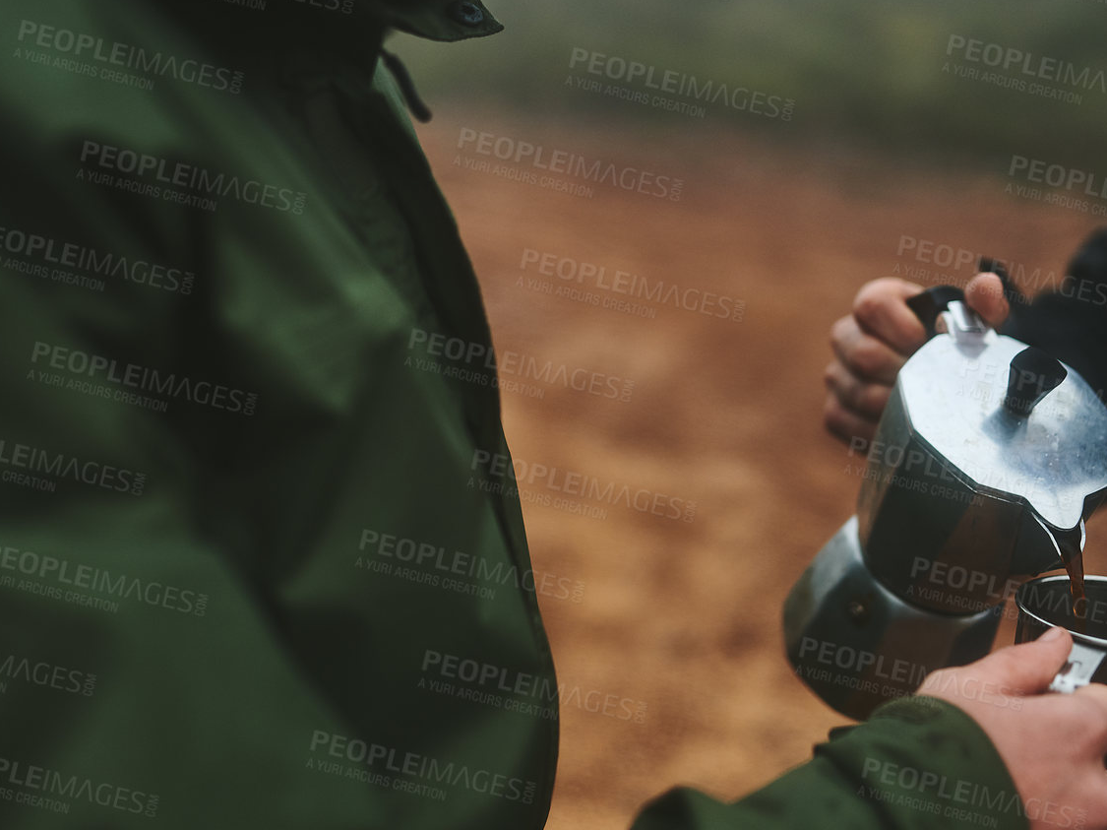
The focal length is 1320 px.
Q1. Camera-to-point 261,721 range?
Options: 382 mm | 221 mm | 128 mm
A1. 382 mm

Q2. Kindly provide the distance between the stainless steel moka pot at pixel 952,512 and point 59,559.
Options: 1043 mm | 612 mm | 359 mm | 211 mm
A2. 359 mm

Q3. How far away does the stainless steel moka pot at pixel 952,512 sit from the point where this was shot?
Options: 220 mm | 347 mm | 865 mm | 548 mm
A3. 548 mm

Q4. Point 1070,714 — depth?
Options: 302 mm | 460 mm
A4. 460 mm

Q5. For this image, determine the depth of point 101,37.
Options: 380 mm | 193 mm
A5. 380 mm

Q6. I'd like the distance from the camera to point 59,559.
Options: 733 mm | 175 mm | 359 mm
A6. 359 mm

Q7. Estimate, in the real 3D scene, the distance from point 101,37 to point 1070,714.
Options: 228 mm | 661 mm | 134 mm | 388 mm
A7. 388 mm

